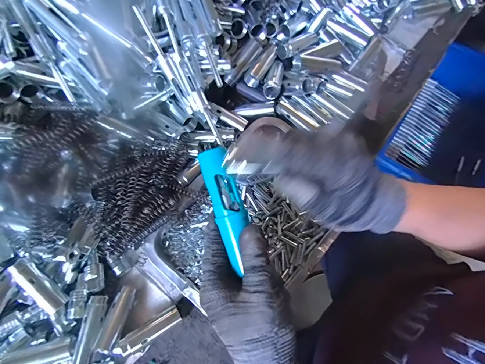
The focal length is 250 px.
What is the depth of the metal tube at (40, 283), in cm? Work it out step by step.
Edge pixels: (14, 262), (60, 308)
Actual size ≈ 7.4 cm
Size in the image = sqrt((60 - 14)^2 + (308 - 262)^2) = 65 px
Depth = focal length * actual size / size in the image = 250 * 7.4 / 65 = 28.5 cm
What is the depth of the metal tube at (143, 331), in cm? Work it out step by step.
Edge pixels: (113, 355), (179, 313)
Actual size ≈ 9.1 cm
Size in the image = sqrt((179 - 113)^2 + (355 - 313)^2) = 78 px
Depth = focal length * actual size / size in the image = 250 * 9.1 / 78 = 29.2 cm
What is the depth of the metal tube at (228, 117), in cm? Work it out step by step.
Edge pixels: (208, 105), (245, 126)
Actual size ≈ 6.2 cm
Size in the image = sqrt((245 - 208)^2 + (126 - 105)^2) = 43 px
Depth = focal length * actual size / size in the image = 250 * 6.2 / 43 = 36.0 cm
